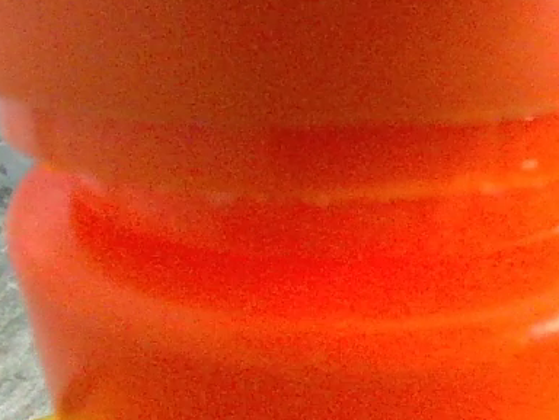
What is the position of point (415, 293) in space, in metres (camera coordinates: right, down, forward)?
(0.012, 0.007, 0.048)

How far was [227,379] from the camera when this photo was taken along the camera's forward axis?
0.156 feet

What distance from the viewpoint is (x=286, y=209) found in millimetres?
49

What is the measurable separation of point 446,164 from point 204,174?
0.020 metres

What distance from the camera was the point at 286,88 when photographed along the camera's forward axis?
4.4cm

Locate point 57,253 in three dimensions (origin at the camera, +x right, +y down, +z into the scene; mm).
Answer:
(-20, 4, 55)

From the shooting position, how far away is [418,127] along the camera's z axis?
45 mm

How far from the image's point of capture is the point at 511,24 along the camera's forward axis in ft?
0.137

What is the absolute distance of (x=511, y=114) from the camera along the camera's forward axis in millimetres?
45

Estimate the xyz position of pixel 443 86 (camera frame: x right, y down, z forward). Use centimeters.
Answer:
(1.3, -1.0, 4.3)

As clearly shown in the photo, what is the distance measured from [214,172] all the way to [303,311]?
1.4 cm

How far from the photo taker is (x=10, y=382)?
510 mm

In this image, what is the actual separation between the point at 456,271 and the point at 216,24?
1.13 inches

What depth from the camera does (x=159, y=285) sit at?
0.167 feet

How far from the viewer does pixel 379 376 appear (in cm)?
4.6
